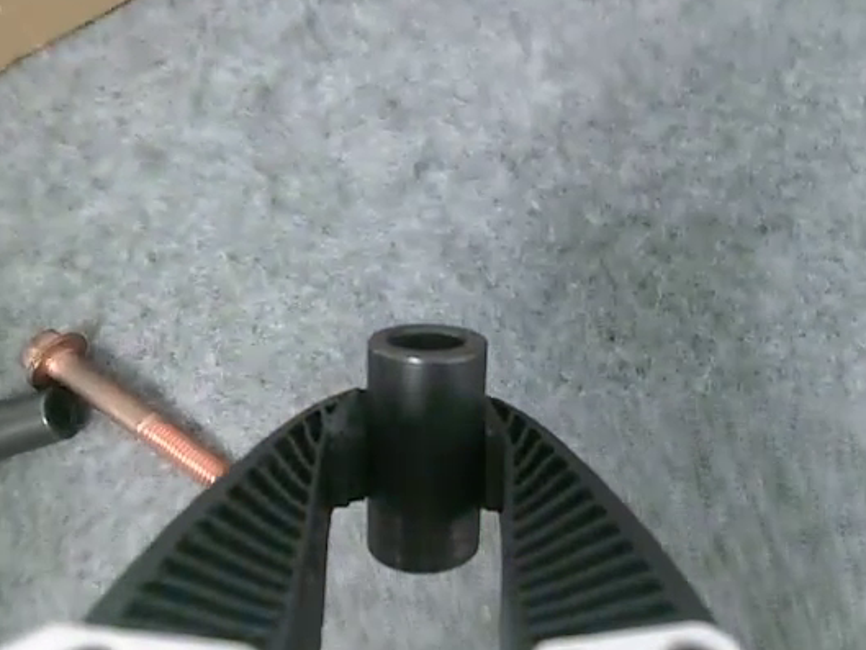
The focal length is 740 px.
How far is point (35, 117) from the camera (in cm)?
26.9
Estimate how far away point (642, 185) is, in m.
0.234
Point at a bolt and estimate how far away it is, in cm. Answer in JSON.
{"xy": [53, 357], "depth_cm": 23.0}
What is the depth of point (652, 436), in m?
0.216
